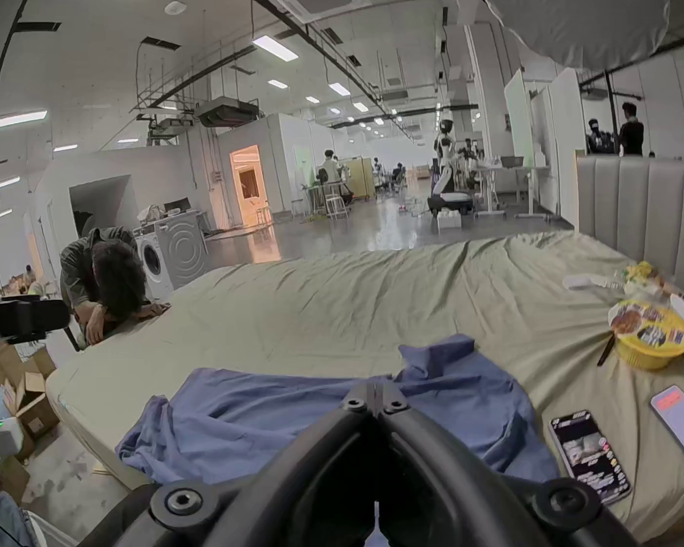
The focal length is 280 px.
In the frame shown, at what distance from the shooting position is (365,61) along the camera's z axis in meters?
6.40

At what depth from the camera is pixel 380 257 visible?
1141 millimetres

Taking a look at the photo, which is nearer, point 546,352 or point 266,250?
point 546,352

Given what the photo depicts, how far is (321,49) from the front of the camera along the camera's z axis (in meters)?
4.39

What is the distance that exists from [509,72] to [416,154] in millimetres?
3245

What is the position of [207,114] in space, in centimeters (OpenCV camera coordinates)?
(-352.5, -394.4, 584.1)

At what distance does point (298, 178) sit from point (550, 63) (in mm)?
7118

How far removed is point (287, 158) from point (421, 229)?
4.74 meters

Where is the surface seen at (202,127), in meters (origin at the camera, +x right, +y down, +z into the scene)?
(-4.099, -4.086, 6.676)

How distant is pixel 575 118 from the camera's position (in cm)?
175.7

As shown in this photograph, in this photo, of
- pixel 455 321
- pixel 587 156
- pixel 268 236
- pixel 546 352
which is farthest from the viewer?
pixel 268 236

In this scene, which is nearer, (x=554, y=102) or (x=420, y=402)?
(x=420, y=402)

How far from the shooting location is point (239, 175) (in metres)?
7.46

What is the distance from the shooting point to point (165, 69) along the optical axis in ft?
16.76

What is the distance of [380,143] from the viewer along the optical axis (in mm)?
6927

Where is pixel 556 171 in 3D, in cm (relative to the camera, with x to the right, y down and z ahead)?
(265.2, -129.1, 263.1)

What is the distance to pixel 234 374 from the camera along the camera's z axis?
552 mm

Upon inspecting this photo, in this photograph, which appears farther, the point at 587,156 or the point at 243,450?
the point at 587,156

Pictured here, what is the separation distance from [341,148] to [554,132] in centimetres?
581.3

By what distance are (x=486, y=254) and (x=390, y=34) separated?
773.0 cm

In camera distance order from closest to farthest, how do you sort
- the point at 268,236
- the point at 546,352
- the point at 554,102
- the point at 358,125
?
1. the point at 546,352
2. the point at 554,102
3. the point at 268,236
4. the point at 358,125

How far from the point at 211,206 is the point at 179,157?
1850mm

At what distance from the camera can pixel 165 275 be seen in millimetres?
2522
